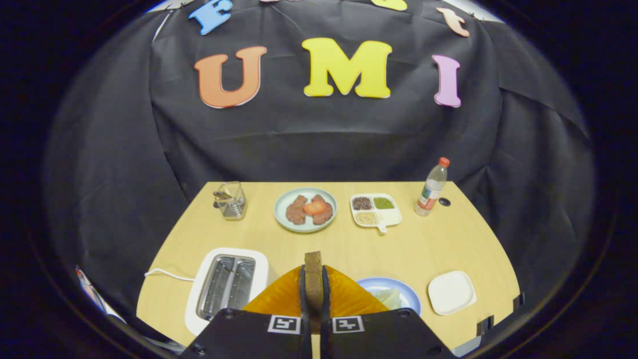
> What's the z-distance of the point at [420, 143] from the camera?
31.0 in
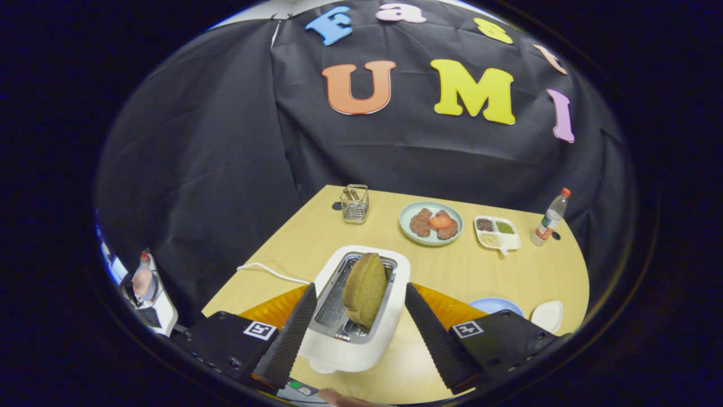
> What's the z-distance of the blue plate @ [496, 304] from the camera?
10.1 in
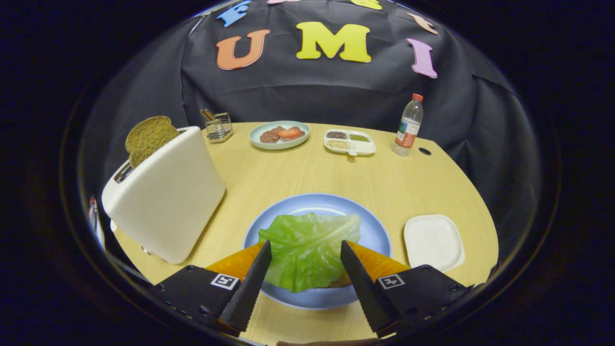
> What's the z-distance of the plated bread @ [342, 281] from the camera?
5.8 in
